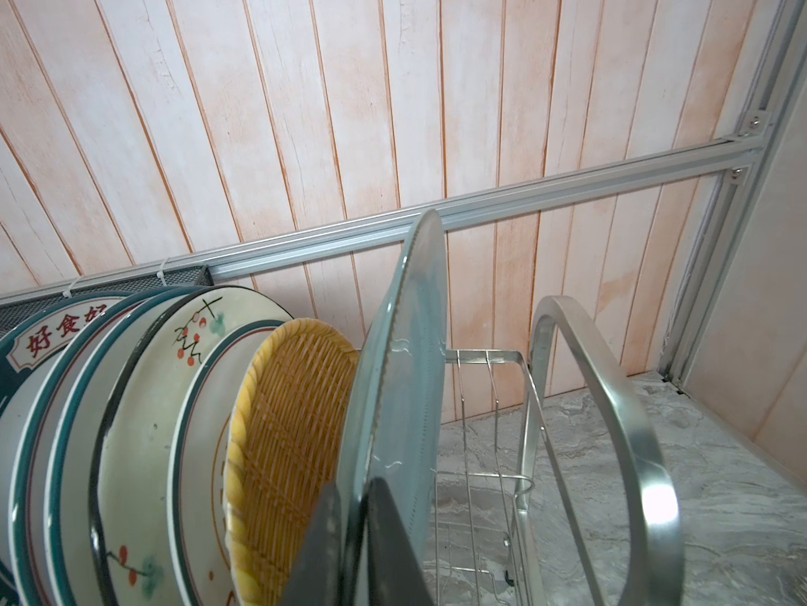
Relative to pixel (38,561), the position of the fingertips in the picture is higher.
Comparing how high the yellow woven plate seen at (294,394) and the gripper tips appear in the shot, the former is higher.
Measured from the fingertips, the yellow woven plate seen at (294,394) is 12 centimetres away.
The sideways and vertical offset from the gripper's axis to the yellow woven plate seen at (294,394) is 3 centimetres left and 6 centimetres down.
